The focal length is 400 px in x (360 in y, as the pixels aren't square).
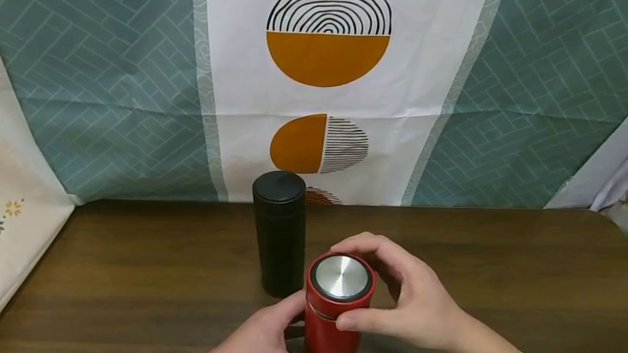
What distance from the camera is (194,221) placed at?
72.2 centimetres

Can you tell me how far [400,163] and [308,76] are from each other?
0.802ft

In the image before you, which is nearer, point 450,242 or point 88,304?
point 88,304

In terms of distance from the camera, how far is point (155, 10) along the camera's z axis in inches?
19.21

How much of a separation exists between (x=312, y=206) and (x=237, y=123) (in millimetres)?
270

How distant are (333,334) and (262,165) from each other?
31.0 centimetres

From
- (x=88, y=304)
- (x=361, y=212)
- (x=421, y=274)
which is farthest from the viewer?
(x=361, y=212)

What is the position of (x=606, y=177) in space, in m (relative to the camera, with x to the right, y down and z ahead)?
(0.518, 0.002, 0.736)

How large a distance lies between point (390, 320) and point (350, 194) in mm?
398

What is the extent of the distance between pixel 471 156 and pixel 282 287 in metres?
0.393

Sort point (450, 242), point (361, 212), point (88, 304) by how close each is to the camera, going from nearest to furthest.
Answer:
point (88, 304)
point (450, 242)
point (361, 212)

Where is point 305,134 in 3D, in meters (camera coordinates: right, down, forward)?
(-0.013, -0.070, 0.601)

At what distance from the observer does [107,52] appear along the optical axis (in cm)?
52.0

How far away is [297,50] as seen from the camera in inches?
19.87

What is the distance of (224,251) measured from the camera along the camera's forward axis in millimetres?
666

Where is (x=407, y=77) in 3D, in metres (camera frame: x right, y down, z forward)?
(0.126, -0.149, 0.549)

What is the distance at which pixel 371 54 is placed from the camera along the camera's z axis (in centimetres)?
51.6

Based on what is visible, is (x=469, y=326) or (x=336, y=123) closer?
(x=469, y=326)

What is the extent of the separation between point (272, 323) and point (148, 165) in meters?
0.348

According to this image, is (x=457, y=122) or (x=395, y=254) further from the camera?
(x=457, y=122)

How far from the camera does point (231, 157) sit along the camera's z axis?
620mm

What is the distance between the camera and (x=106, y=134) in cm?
59.2

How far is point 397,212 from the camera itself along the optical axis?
77.5 centimetres
